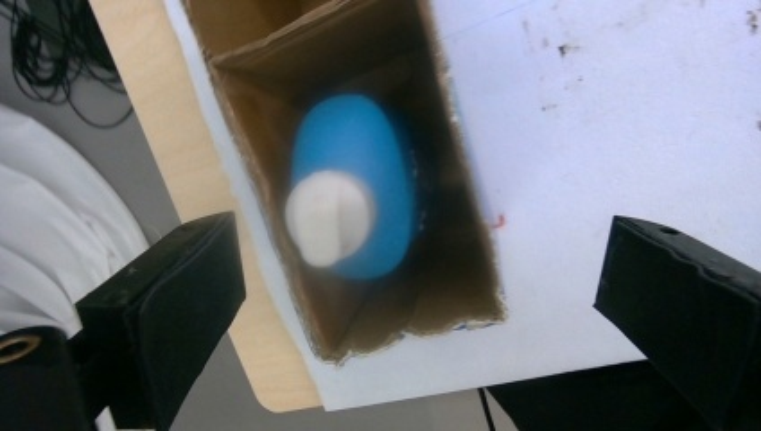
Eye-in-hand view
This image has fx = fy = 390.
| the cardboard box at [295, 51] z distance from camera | 7 inches. |
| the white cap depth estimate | 5 inches. |
